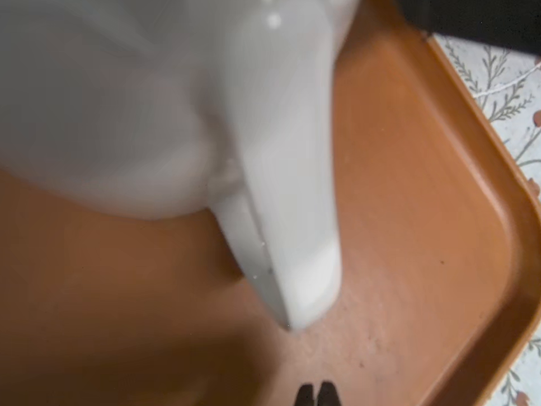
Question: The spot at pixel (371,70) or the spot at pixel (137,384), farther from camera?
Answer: the spot at pixel (371,70)

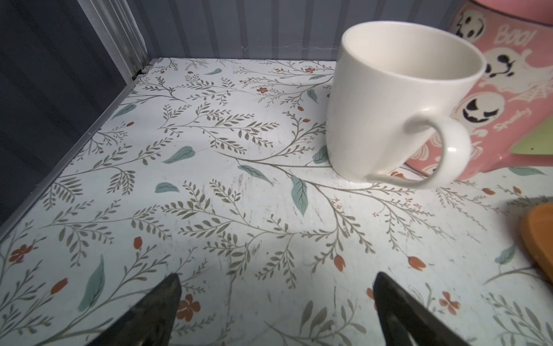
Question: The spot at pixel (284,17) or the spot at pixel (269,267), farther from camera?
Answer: the spot at pixel (284,17)

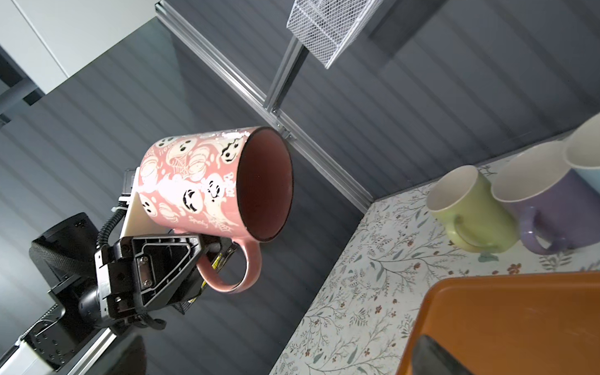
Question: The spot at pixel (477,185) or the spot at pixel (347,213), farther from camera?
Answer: the spot at pixel (347,213)

